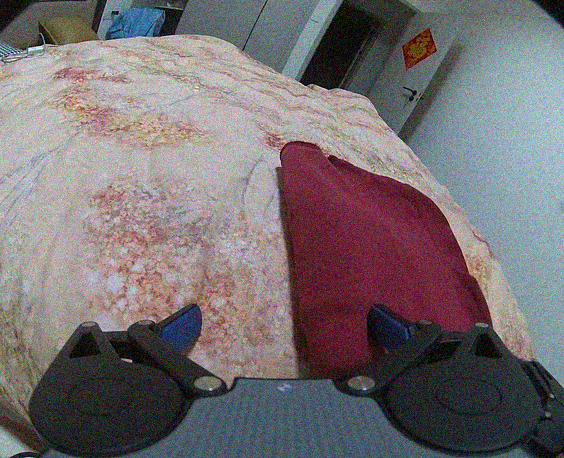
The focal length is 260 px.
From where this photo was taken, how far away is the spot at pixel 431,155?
2077 mm

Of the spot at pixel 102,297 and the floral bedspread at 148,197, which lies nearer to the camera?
the spot at pixel 102,297

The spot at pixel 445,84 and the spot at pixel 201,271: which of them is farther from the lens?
the spot at pixel 445,84

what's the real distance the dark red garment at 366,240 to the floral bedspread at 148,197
178 mm

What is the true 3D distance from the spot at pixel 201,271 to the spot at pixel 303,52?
2983 mm

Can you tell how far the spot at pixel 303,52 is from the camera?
2277 mm

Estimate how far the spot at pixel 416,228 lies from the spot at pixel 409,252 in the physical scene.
67 mm

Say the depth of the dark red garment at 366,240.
189 mm

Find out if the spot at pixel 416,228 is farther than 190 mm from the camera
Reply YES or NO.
YES

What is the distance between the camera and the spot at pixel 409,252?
209 mm

